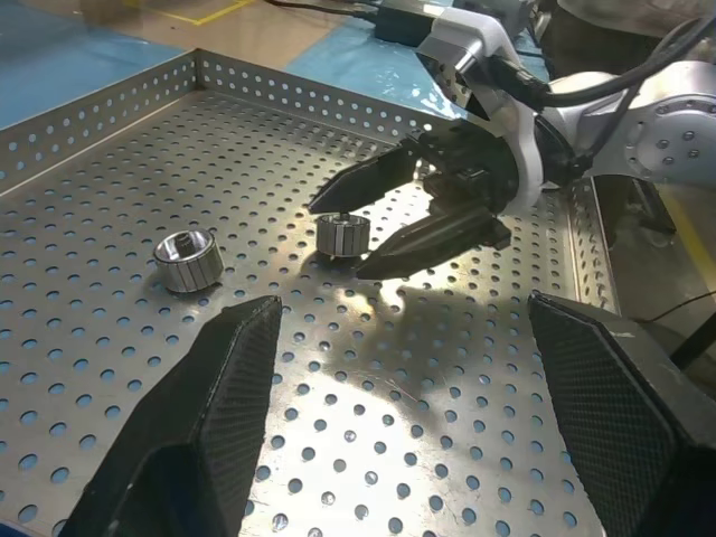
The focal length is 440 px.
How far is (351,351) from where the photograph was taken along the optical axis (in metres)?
0.243

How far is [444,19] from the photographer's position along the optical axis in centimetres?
22.0

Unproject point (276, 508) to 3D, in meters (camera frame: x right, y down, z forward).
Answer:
(-0.035, 0.097, 0.178)

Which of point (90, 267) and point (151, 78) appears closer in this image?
point (90, 267)

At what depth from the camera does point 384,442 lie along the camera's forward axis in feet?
0.678

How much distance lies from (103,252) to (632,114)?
315 millimetres

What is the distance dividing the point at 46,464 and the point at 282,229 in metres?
0.188

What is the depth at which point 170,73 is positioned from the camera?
16.42 inches

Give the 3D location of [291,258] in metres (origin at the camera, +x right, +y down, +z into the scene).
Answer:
(-0.047, -0.008, 0.293)

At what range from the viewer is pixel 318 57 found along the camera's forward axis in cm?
58.4

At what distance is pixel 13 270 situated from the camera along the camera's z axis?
246 mm

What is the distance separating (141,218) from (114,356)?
11.4cm

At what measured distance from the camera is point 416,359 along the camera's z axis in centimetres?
24.6

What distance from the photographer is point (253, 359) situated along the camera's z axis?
0.084 m

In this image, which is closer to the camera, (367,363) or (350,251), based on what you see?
(367,363)

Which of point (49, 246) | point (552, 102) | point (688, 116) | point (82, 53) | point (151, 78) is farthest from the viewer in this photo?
point (82, 53)

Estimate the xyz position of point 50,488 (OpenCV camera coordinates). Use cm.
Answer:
(-12.1, 8.5, 16.8)

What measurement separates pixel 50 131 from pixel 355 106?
0.835 ft

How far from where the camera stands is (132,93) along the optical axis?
37.8 cm

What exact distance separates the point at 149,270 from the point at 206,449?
0.749 ft

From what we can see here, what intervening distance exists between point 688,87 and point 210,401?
27.5 centimetres

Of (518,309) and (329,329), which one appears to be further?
(518,309)

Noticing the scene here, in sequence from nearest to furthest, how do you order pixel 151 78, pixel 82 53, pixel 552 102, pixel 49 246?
pixel 552 102
pixel 49 246
pixel 151 78
pixel 82 53
